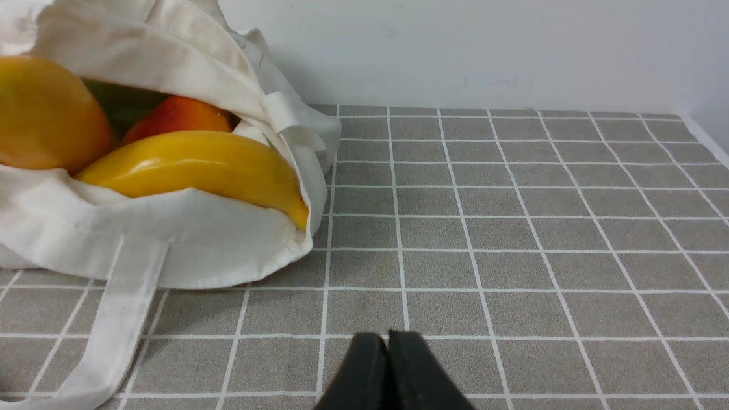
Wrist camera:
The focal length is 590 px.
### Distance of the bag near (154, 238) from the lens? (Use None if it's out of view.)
About 13.0 inches.

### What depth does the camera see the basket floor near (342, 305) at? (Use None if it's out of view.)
None

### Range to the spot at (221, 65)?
About 15.2 inches.

